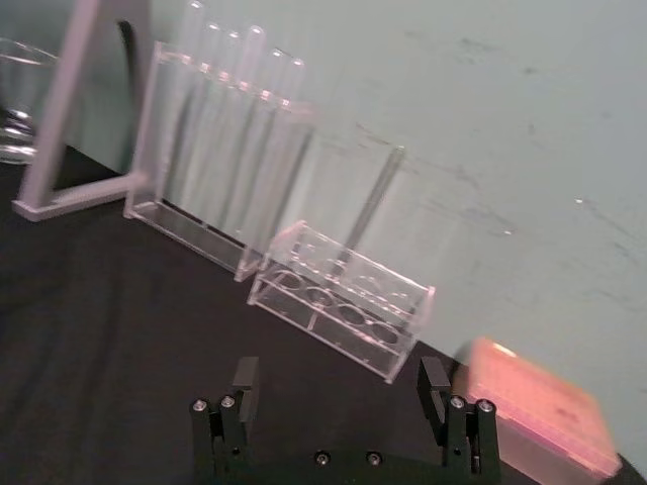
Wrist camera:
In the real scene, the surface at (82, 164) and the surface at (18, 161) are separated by 7 centimetres, point to point.
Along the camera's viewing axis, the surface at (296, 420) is 29 centimetres out.
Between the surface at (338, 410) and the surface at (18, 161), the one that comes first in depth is the surface at (338, 410).
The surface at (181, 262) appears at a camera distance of 40 centimetres.
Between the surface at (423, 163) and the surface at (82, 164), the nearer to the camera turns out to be the surface at (423, 163).
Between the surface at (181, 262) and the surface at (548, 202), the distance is 35 centimetres.
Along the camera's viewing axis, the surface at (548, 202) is 36 centimetres out.
